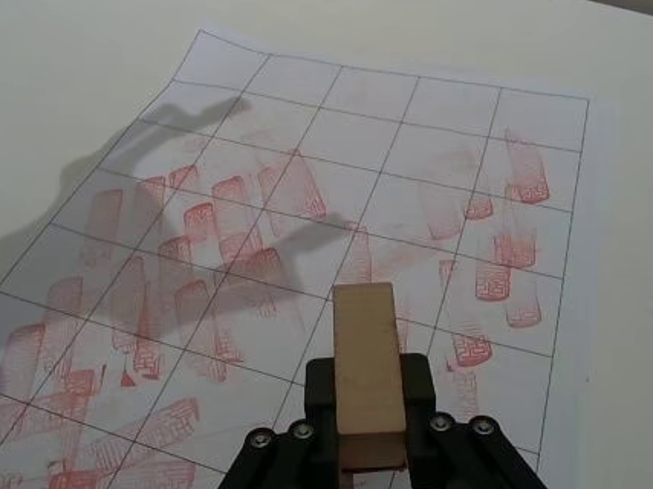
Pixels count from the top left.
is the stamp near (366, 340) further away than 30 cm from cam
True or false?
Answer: false
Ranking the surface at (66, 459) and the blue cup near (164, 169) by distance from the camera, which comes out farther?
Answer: not in frame
